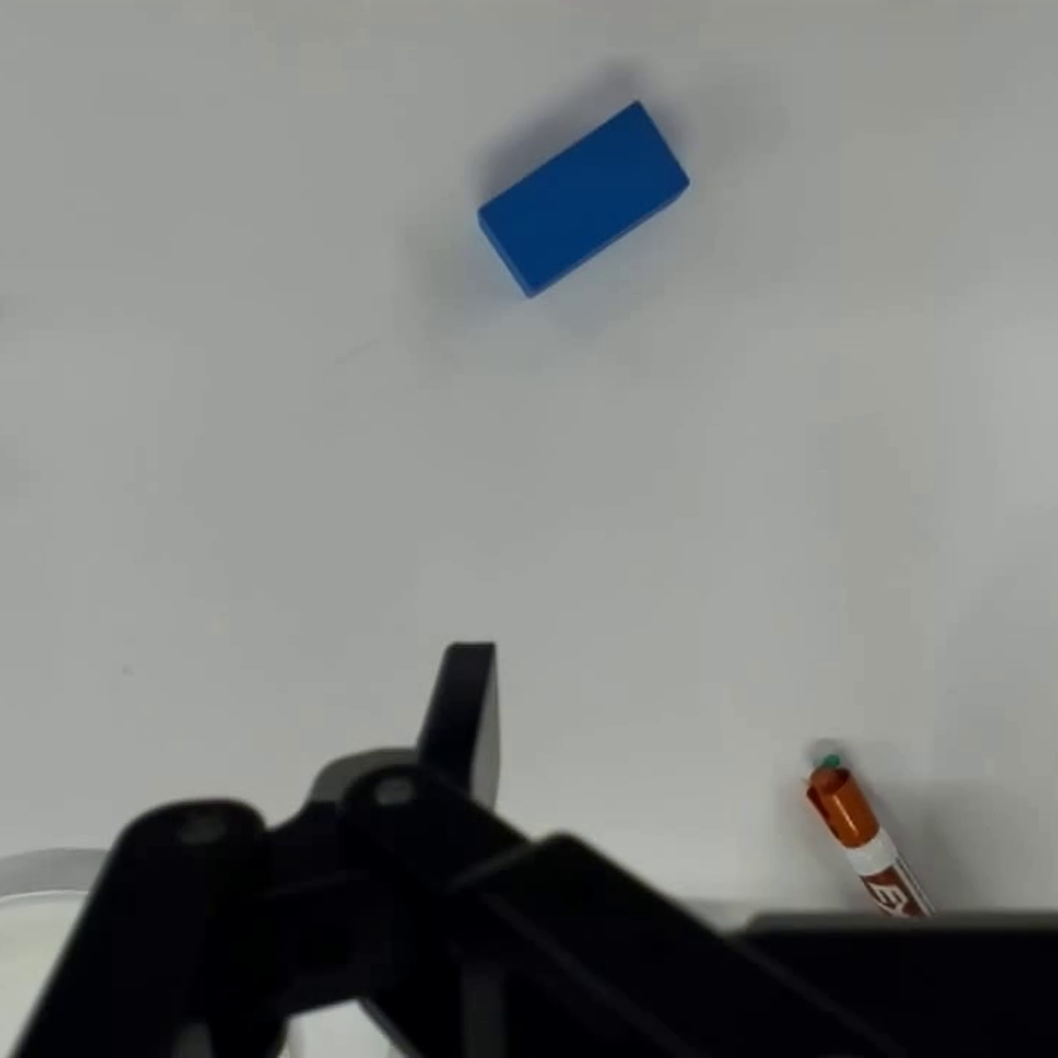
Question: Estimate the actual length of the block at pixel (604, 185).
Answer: Roughly 6.2 cm at its longest.

